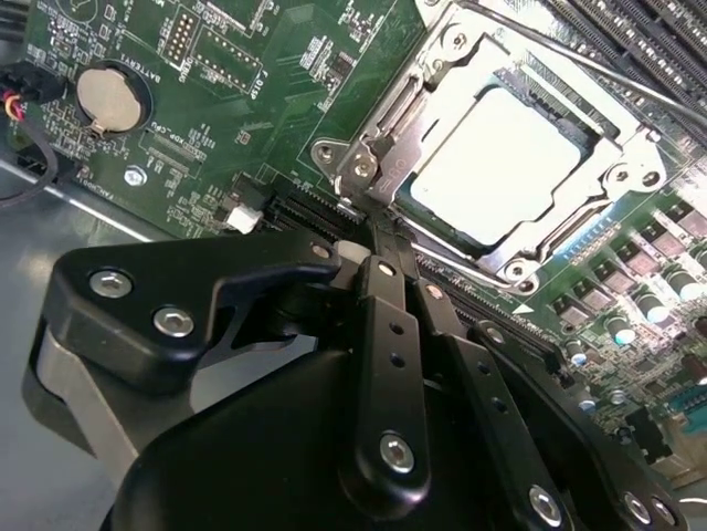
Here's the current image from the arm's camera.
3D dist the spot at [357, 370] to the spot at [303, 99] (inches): 4
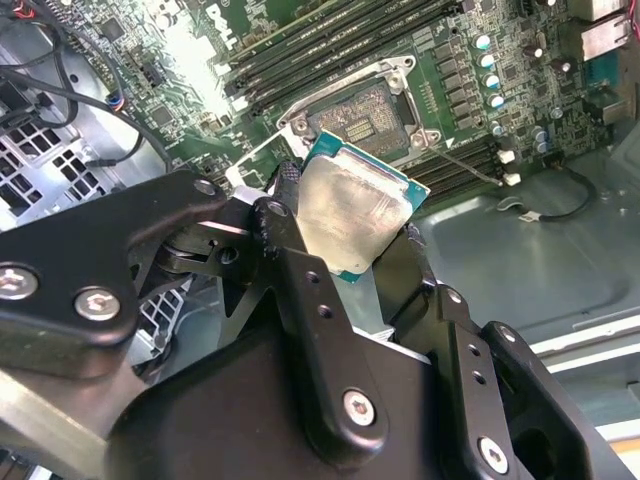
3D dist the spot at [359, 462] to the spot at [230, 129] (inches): 10
